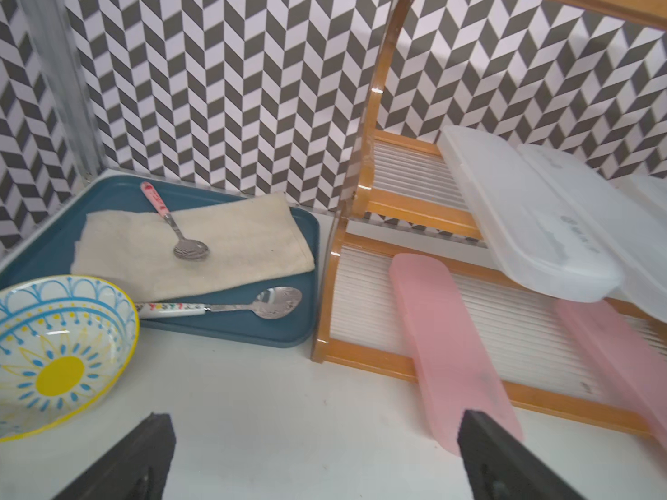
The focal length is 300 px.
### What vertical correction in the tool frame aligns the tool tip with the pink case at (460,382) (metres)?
down by 0.156

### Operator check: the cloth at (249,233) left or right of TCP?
left

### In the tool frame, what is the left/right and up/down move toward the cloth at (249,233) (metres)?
left by 0.063, then down by 0.075

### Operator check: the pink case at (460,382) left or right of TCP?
right

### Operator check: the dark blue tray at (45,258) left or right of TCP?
left

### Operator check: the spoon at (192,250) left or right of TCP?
left

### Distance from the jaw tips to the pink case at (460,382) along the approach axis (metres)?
0.146

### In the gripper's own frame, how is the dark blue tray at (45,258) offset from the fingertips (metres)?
left by 0.307, then down by 0.089, then forward by 0.258

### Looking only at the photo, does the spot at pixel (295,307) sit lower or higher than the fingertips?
higher

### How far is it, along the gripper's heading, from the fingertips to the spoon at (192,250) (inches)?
10.1

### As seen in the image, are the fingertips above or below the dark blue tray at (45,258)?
below

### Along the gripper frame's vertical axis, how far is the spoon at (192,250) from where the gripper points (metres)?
down by 0.078

